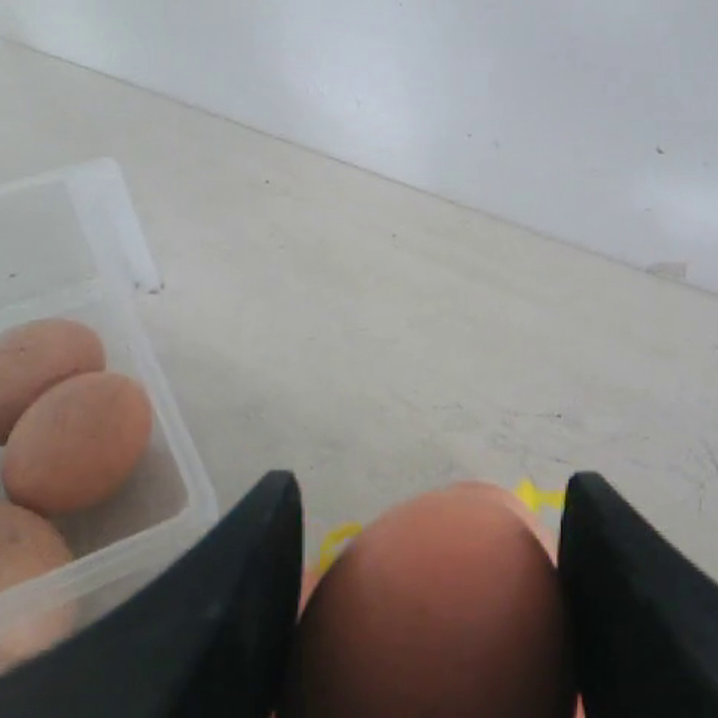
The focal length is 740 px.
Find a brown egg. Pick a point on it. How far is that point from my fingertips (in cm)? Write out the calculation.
Where the fingertips would meet: pixel (433, 526), depth ~ 12.0 cm
Brown egg: pixel (78, 442), depth ~ 25.3 cm
Ahead = object depth - fingertip depth = 25.3 - 12.0 = 13.3 cm
Right of the fingertips ~ -12.2 cm
Down from the fingertips ~ 0.6 cm
Total distance = sqrt(ahead**2 + right**2 + down**2) = sqrt(13.3**2 + (-12.2)**2 + 0.6**2) = 18.1 cm
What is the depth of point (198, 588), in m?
0.082
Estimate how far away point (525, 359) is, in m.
0.333
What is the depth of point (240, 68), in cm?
53.8
